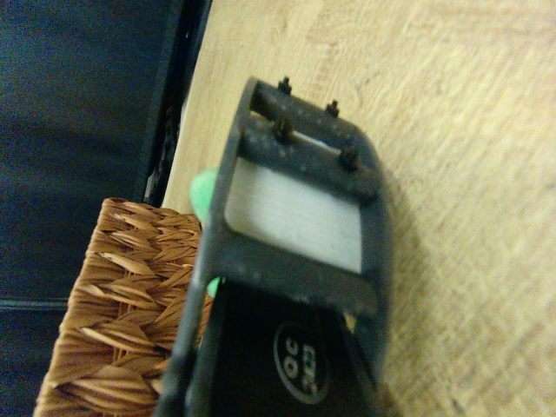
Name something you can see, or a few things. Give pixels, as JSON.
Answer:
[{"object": "green toy", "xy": [201, 192]}]

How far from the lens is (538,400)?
3.8cm
